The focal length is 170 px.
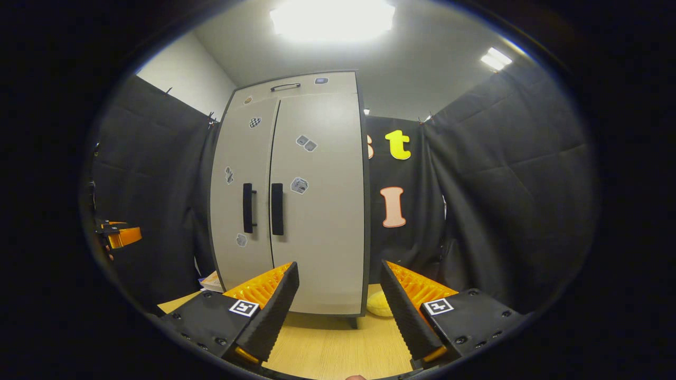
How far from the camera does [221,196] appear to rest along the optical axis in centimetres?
45.9

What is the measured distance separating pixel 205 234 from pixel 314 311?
1.228 metres

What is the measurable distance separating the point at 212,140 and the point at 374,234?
1550 mm

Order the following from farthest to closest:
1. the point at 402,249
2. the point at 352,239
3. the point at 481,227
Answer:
the point at 402,249, the point at 481,227, the point at 352,239

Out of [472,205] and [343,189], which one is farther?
[472,205]

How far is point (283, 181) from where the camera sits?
44.6 cm

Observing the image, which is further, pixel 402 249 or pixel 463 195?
pixel 402 249

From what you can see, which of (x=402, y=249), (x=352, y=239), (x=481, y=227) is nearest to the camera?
(x=352, y=239)

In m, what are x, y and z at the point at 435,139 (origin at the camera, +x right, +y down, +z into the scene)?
(0.712, -0.458, 1.045)

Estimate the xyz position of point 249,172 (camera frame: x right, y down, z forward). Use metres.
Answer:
(-0.273, -0.073, 0.460)

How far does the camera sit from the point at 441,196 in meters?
1.010

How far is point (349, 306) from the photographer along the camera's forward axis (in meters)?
0.405

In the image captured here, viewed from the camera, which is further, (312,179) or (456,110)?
(456,110)

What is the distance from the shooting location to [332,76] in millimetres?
498

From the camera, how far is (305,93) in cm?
49.4

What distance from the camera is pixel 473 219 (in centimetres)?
69.6

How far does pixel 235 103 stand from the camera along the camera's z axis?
51.1 centimetres

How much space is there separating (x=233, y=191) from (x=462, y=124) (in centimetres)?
122.3

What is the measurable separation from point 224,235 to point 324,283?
0.362 meters

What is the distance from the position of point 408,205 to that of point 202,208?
5.358ft

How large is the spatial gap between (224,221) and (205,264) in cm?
110.2

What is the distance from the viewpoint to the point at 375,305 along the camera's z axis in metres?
0.547

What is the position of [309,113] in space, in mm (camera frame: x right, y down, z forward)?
(-91, -284, 462)
